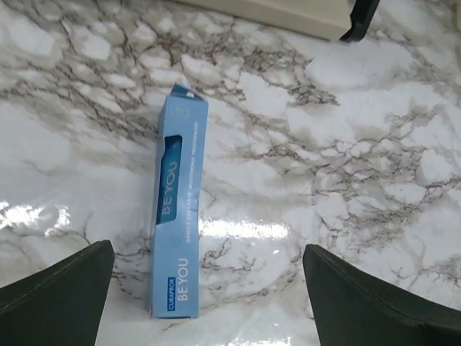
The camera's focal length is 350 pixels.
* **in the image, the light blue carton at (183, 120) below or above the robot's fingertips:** above
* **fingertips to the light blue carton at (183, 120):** 5.3 inches
